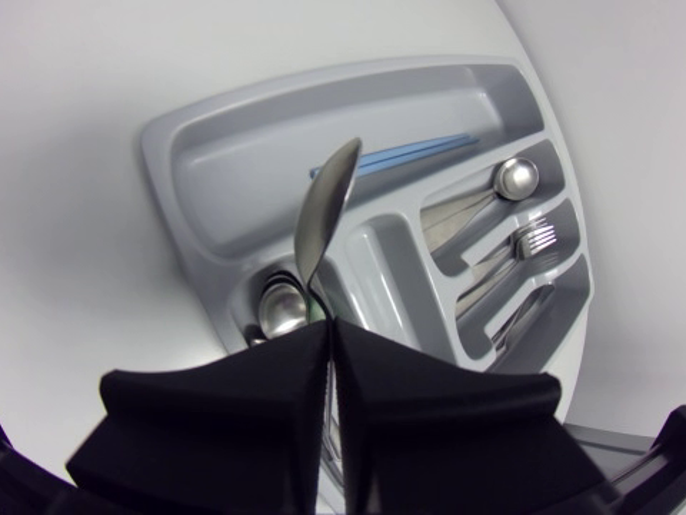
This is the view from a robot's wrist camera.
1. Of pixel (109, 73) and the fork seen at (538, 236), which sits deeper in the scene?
the fork seen at (538, 236)
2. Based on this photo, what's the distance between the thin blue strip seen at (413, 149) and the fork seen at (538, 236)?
0.182 m
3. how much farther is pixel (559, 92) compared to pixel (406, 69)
0.222 m
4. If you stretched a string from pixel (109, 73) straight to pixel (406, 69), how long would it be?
0.198 m
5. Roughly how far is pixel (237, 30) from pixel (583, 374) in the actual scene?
0.837 m
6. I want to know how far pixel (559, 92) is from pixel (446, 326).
0.496 m
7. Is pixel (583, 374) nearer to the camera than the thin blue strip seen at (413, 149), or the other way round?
the thin blue strip seen at (413, 149)
